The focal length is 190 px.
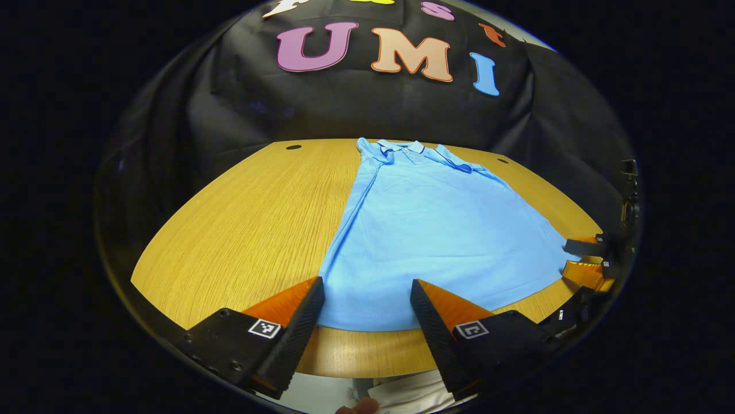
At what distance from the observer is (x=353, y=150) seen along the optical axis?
0.52 metres

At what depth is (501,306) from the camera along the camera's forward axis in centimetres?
12.0

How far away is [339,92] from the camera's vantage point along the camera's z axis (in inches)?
20.80

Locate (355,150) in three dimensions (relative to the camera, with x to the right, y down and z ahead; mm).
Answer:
(-34, -203, 514)

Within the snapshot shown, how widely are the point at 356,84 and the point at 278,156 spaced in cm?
40.1

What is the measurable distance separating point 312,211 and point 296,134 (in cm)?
54.8

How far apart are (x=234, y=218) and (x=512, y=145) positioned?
1.13 metres

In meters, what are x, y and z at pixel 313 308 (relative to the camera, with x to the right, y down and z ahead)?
(-0.038, 0.077, 0.109)

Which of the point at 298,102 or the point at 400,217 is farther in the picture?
the point at 298,102

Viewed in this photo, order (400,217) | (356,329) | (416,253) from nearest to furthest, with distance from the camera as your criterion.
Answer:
(356,329)
(416,253)
(400,217)

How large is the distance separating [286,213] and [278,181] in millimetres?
126

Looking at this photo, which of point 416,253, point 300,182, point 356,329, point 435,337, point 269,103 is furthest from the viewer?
point 269,103

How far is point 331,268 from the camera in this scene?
16.7 centimetres

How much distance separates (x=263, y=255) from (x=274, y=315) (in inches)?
4.40

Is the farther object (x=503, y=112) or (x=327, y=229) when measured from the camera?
(x=503, y=112)

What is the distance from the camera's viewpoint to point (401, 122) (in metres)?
0.62

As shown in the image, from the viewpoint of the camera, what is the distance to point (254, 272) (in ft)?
0.50

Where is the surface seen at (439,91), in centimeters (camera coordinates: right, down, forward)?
(28.3, -53.4, 53.0)

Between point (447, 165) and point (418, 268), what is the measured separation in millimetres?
369

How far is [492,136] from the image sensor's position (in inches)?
25.55

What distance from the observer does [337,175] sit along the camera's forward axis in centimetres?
35.6

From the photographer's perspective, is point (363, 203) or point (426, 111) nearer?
point (363, 203)

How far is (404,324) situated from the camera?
120 millimetres
